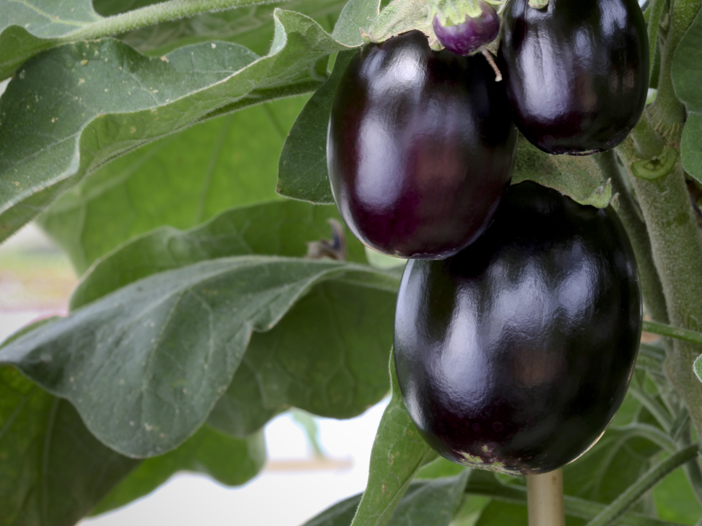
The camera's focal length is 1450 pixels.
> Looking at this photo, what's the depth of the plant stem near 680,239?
Roughly 71.9cm.
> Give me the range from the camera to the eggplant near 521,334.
Roughly 58.1cm.
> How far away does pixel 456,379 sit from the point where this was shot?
Roughly 58.9cm.
